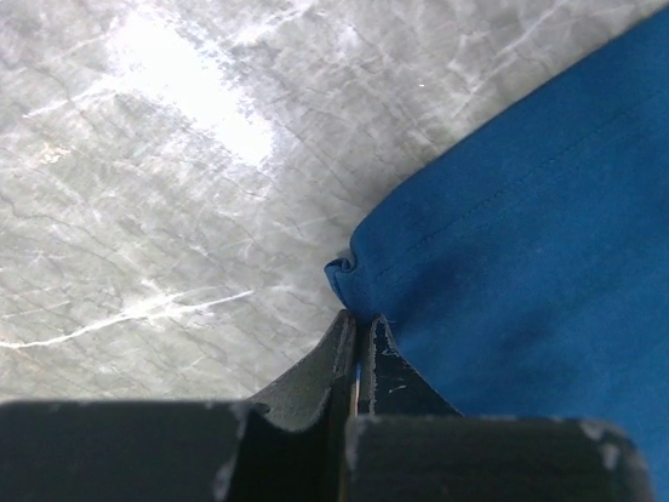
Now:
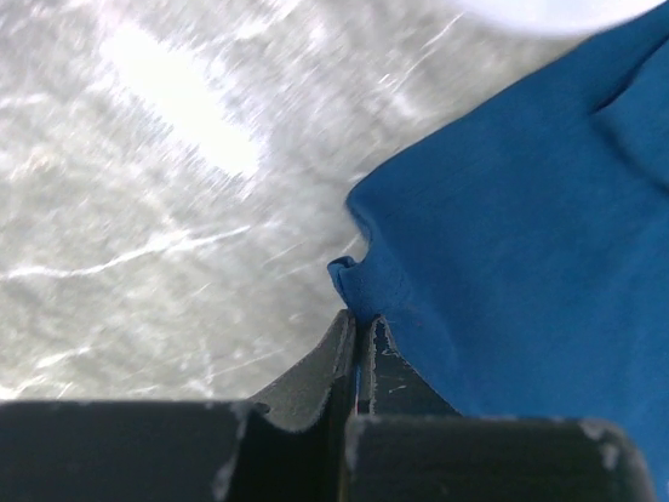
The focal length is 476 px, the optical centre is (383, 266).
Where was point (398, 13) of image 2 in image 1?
[462, 9]
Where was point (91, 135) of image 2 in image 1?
[41, 173]
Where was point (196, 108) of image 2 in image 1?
[181, 139]
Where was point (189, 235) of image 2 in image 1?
[176, 299]
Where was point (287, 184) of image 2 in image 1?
[304, 238]
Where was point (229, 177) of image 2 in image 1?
[227, 228]
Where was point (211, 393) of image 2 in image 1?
hidden
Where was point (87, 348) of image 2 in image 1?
hidden
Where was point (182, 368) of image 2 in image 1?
hidden
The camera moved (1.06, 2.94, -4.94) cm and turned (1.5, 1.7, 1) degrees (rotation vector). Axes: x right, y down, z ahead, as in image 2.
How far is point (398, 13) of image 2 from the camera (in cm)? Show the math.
Same point in image 1: (462, 9)
Lens distortion: small
Corrected for the turn = (462, 9) rotated by (-1.5, -1.7, -1) degrees = (442, 25)
Parallax in x = 442 - 398 = 44 px
Pixels from centre = 442 - 383 = 59 px
Depth = (focal length * move right - pixels from centre * move ahead) / parallax = (476 * 1.06 - 59 * (-4.94)) / 44 = (504.56 - (-291.46)) / 44 = 796.02 / 44 = 18.1 cm
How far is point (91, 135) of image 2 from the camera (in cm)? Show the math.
Same point in image 1: (41, 173)
Lens distortion: small
Corrected for the turn = (41, 173) rotated by (-1.5, -1.7, -1) degrees = (19, 190)
Parallax in x = 19 - 91 = -72 px
Pixels from centre = 19 - 383 = -364 px
Depth = (focal length * move right - pixels from centre * move ahead) / parallax = (476 * 1.06 - (-364) * (-4.94)) / (-72) = (504.56 - 1798.16) / (-72) = -1293.6 / (-72) = 18.0 cm
